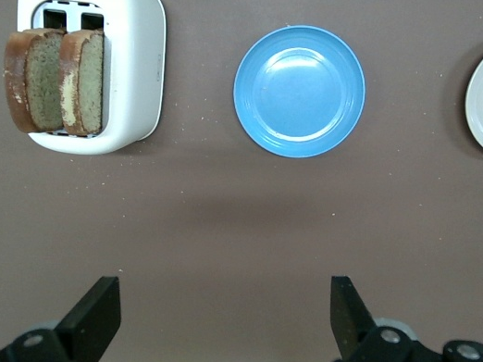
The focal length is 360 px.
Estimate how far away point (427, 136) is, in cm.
57.7
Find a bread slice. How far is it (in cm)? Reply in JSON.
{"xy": [30, 56], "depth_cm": 33.6}
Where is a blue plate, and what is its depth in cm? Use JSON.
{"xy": [298, 84], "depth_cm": 55.5}
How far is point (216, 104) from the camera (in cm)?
56.7
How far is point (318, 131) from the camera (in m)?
0.57
